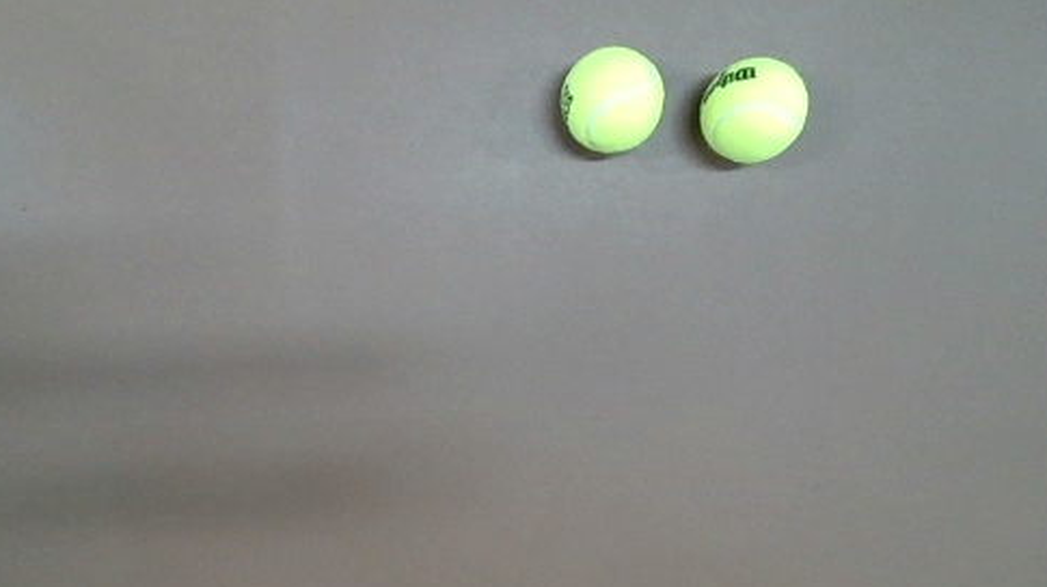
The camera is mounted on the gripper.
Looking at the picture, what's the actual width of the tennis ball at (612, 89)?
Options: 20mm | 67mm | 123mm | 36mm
67mm
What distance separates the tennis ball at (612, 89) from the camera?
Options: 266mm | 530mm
530mm
